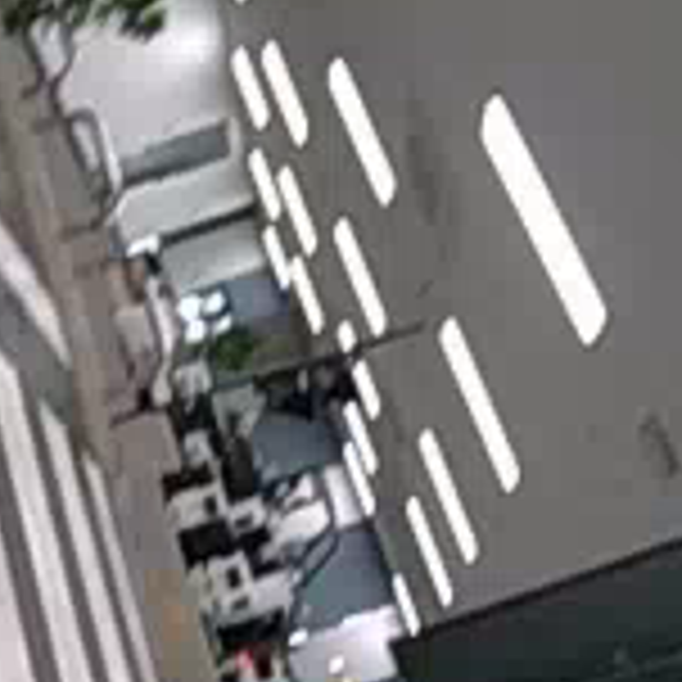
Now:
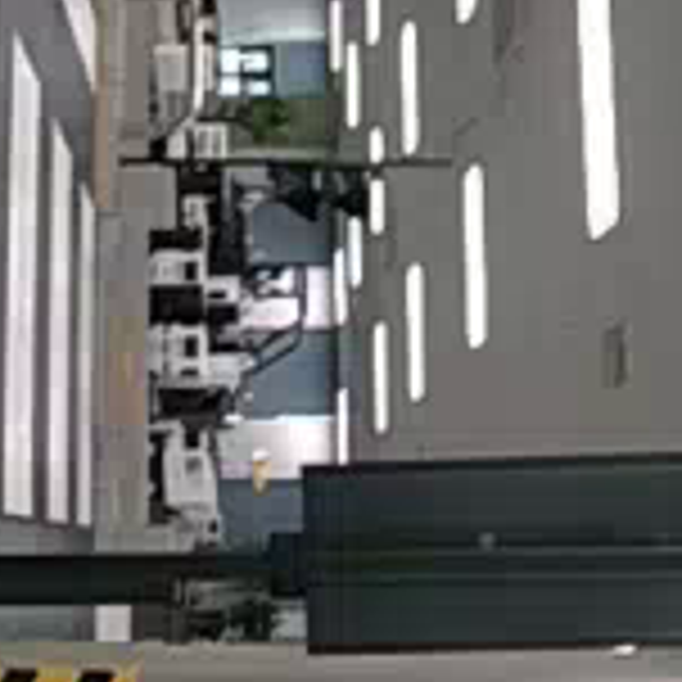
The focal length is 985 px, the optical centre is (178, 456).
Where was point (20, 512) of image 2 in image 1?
out of view
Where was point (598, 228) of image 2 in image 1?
[589, 332]
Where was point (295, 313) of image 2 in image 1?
[324, 517]
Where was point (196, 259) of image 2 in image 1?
[213, 492]
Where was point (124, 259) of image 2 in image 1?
[142, 511]
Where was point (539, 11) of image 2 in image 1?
[454, 164]
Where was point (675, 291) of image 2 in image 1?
out of view
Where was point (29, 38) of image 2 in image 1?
out of view
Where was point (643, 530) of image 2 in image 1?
out of view
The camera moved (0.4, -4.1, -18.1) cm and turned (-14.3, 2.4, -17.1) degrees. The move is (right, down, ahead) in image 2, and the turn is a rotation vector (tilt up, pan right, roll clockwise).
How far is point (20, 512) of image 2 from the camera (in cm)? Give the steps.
Match in image 1: out of view, so can't triangulate
Depth ≈ 460.3 cm
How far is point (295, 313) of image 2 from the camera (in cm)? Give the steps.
Match in image 1: (324, 517)
Lens distortion: small
Without the rotation = (324, 517) rotated by (14.3, -2.4, 17.1) degrees = (296, 308)
Shift in y = 308 - 313 = -5 px, too small to triangulate
Depth ≈ 813.5 cm
